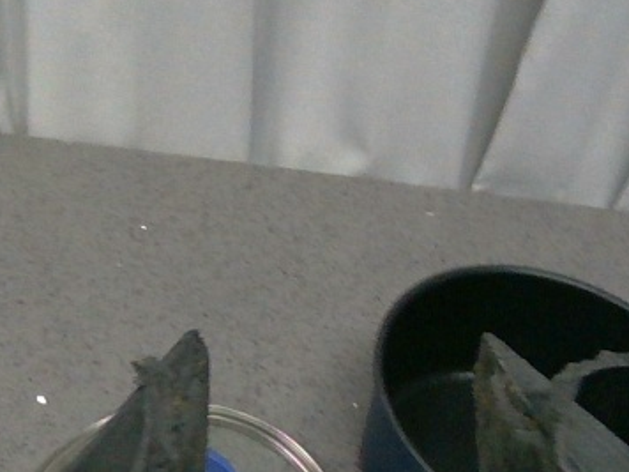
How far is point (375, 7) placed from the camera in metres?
0.538

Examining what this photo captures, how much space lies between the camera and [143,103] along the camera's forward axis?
1.960ft

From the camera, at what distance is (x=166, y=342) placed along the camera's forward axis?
44.8cm

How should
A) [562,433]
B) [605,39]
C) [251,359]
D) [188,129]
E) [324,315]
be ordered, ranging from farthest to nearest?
[188,129] → [605,39] → [324,315] → [251,359] → [562,433]

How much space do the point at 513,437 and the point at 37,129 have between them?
0.619 metres

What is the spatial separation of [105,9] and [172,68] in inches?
2.73

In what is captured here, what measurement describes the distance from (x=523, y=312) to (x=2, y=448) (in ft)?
0.984

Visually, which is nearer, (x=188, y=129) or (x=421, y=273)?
(x=421, y=273)

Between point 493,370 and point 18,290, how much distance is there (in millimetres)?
440

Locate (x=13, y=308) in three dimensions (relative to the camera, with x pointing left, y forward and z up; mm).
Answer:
(201, 458, -48)

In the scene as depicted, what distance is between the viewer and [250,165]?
0.626 meters

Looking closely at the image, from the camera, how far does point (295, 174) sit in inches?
24.43

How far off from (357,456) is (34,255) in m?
0.273

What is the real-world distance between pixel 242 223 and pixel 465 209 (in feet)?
0.628

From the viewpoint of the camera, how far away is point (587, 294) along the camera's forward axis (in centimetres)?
39.1

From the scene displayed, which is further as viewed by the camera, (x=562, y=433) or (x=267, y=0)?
(x=267, y=0)

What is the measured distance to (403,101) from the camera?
0.576 m

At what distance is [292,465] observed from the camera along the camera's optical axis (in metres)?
0.384

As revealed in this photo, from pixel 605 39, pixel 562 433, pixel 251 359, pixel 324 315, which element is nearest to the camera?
pixel 562 433

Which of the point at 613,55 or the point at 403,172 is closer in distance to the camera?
the point at 613,55

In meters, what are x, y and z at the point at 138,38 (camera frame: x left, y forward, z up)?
(0.142, 0.561, 0.160)

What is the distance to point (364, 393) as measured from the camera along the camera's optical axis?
434 mm

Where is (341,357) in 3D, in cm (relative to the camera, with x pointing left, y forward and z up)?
(-1.7, 45.5, -7.8)
